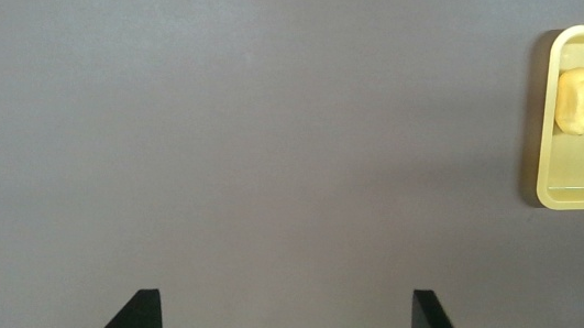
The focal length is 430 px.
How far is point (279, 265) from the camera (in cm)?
68.1
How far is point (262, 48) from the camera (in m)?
0.607
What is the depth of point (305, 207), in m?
0.658
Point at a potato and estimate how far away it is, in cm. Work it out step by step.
Position in the image: (581, 97)
Opposite edges: (581, 68), (581, 134)
Apparent size = 134 - 68 = 66 px
Real size: about 9.2 cm
Distance from the camera = focal length * real size / apparent size = 430 * 9.2 / 66 = 59.9 cm
